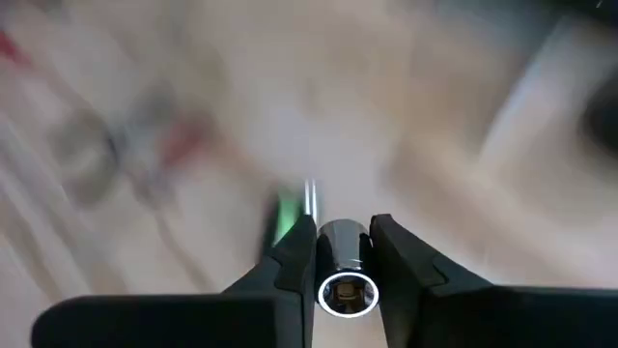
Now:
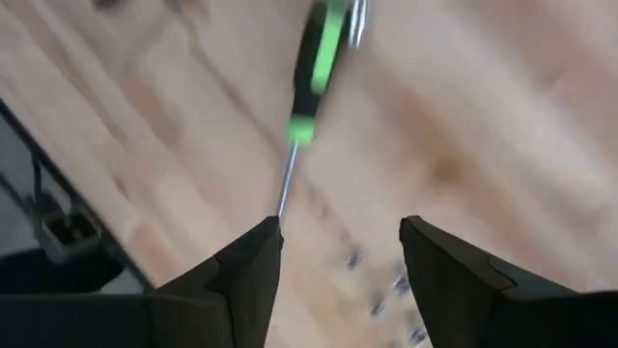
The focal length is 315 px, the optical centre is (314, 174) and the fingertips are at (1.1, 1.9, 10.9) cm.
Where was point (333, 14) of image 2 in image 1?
[286, 209]
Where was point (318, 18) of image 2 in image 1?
[274, 215]
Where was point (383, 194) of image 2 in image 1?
out of view
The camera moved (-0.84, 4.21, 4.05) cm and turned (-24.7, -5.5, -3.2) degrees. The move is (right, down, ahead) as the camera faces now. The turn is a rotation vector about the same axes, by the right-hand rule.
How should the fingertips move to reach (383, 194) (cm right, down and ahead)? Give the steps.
Match in image 1: out of view, so can't triangulate
Estimated depth ≈ 25.9 cm
Right of the camera = (x - centre x) × depth / focal length = (383 - 314) × 25.9 / 315 = 5.7 cm
Down from the camera = (y - centre y) × depth / focal length = (194 - 174) × 25.9 / 315 = 1.6 cm
From the fingertips = (right, down, depth) - fingertips = (5.7, 1.6, 25.9) - (1.1, 1.9, 10.9) = (4.6, -0.3, 15.0) cm
Would closing now pinch that exact spot? no
